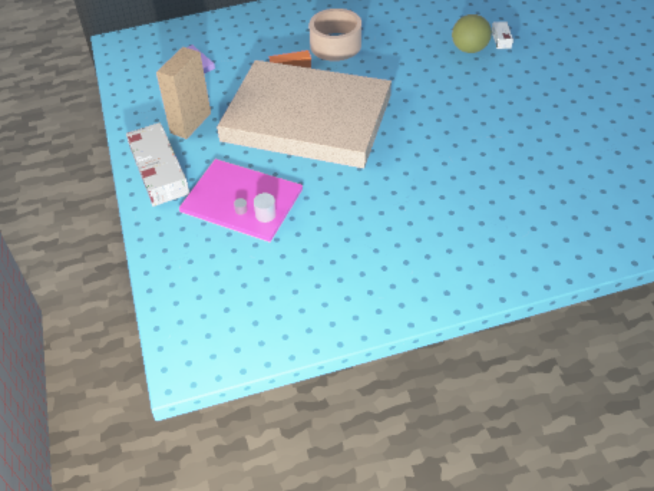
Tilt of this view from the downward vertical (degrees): 39 degrees
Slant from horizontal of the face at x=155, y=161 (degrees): 0 degrees
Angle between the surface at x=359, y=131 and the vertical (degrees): 90 degrees
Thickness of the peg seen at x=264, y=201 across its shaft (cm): 3 cm
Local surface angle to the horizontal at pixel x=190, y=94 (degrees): 90 degrees
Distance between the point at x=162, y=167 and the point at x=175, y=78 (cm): 14 cm
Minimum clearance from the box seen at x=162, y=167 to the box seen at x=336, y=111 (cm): 8 cm
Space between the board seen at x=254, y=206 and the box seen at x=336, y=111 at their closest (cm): 5 cm
